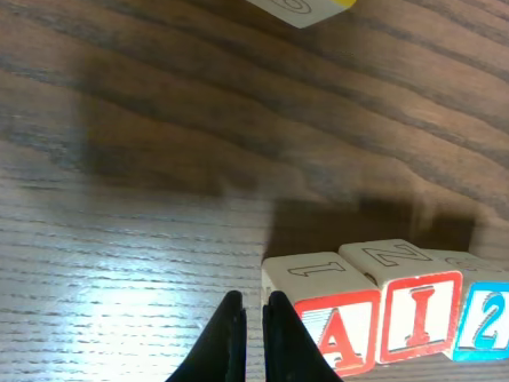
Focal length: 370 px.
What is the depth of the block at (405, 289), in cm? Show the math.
Physical size ≈ 3.9 cm
Opposite edges: (395, 241), (420, 356)
Size in pixels = √((420 − 395)² + (356 − 241)²) = 118 px
Distance = focal length × physical size / size in pixels = 370 × 3.9 / 118 = 12.2 cm
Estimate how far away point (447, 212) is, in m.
0.151
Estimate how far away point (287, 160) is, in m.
0.127
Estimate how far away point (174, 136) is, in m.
0.115
